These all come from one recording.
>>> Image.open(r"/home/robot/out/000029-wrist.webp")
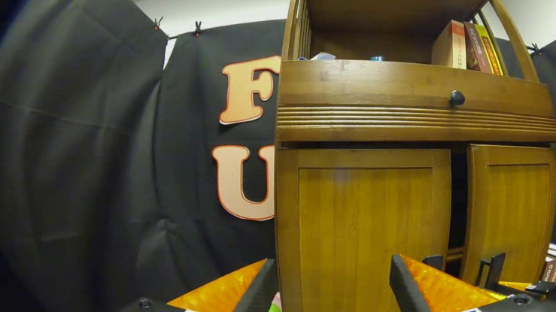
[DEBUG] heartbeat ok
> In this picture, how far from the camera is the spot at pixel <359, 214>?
approx. 339mm
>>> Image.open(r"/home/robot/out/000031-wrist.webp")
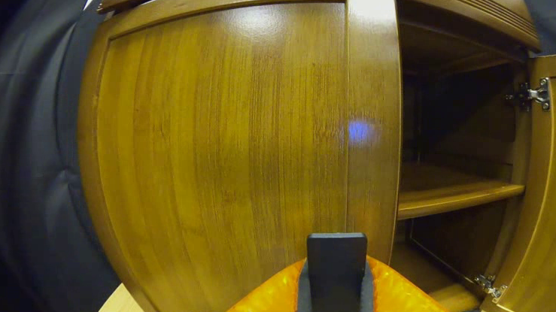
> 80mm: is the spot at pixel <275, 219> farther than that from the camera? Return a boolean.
true
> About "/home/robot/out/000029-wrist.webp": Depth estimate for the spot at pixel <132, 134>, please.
approx. 847mm
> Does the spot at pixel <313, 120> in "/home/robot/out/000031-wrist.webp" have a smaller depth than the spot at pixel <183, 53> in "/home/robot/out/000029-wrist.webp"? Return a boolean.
true
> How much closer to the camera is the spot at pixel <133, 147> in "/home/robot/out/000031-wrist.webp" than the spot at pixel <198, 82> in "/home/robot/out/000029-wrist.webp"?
903mm
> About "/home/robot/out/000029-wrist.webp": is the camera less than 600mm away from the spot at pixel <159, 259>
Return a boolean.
false
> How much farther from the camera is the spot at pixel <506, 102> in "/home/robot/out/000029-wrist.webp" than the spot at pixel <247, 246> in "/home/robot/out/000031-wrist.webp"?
107mm
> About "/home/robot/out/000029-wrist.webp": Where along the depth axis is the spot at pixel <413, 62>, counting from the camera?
approx. 725mm
